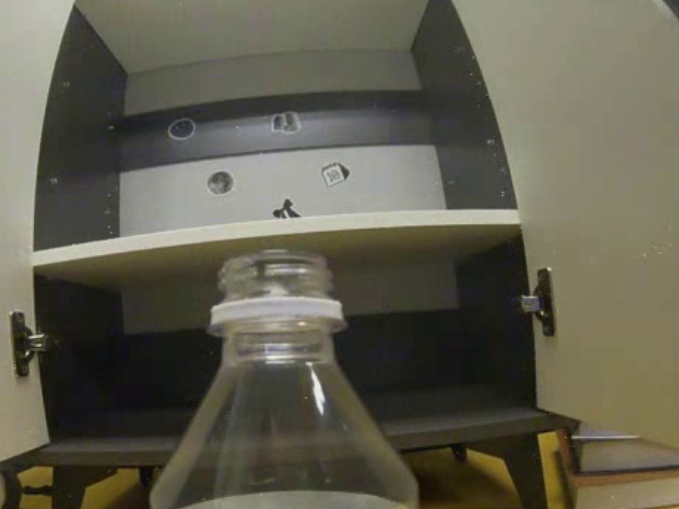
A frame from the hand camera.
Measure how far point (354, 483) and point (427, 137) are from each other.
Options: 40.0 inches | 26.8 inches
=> 26.8 inches
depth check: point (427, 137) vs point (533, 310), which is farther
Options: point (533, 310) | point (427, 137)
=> point (427, 137)
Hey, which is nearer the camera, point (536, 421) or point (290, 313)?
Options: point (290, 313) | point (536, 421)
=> point (290, 313)
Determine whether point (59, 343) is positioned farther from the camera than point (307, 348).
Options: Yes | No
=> Yes
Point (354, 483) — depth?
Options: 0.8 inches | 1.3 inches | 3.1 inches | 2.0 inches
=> 3.1 inches
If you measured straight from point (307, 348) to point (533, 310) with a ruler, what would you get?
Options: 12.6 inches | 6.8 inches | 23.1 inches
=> 12.6 inches
